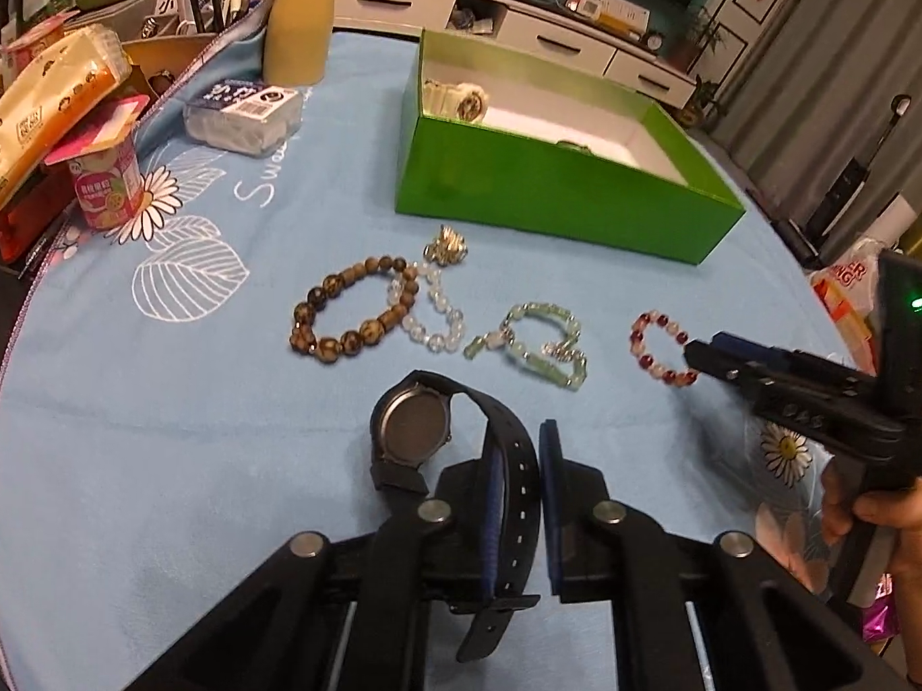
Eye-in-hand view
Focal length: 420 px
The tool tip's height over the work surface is 2.3 inches.
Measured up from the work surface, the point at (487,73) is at 1.6 inches.
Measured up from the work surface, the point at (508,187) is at 1.4 inches.
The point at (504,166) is 2.0 inches above the work surface.
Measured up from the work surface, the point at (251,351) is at 0.0 inches.
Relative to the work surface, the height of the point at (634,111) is 2.1 inches.
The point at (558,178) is 2.0 inches above the work surface.
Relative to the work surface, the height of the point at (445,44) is 2.4 inches.
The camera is 6.8 inches above the work surface.
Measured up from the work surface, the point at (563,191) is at 1.6 inches.
